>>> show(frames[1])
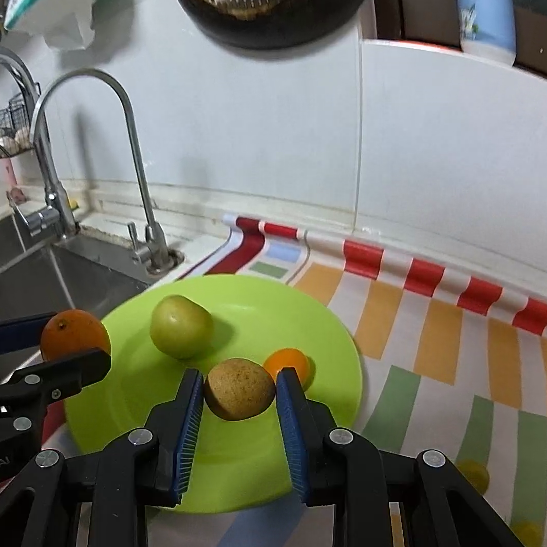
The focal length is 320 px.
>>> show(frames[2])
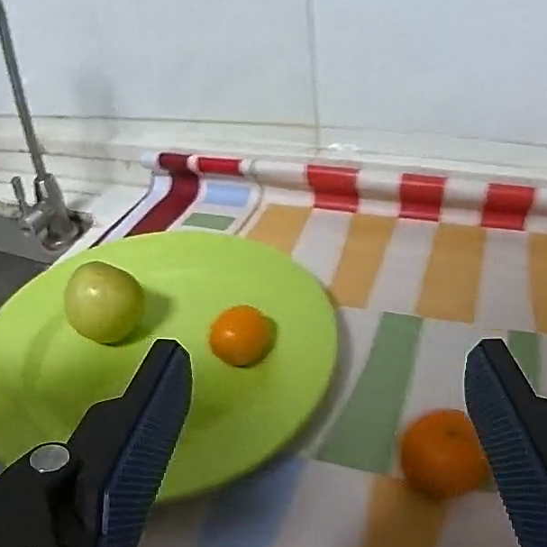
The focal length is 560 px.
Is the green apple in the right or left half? left
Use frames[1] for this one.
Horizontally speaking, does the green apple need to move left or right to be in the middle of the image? right
